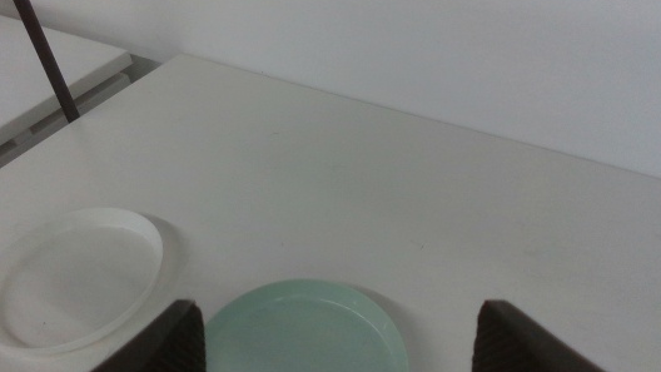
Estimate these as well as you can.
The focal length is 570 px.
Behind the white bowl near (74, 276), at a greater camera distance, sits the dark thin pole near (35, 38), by fifteen centimetres.
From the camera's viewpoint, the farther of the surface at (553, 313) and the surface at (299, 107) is the surface at (299, 107).
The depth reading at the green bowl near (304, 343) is fifty centimetres.
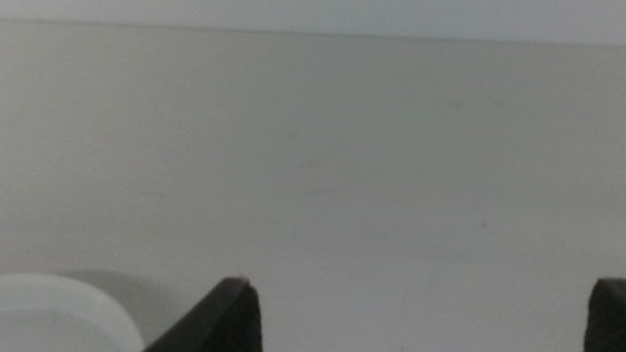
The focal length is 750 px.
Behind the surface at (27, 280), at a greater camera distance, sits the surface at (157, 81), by eighteen centimetres.
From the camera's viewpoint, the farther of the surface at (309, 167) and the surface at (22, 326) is the surface at (309, 167).
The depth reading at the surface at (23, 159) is fifty-eight centimetres.
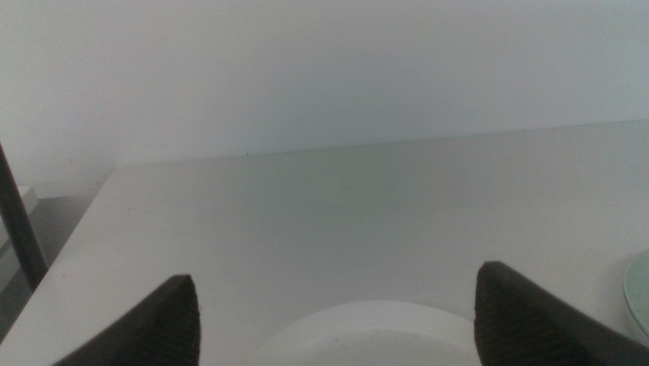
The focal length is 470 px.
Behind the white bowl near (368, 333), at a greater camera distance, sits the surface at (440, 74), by twenty-nine centimetres.
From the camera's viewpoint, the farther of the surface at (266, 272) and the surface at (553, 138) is the surface at (553, 138).
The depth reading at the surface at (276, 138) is sixty-five centimetres.
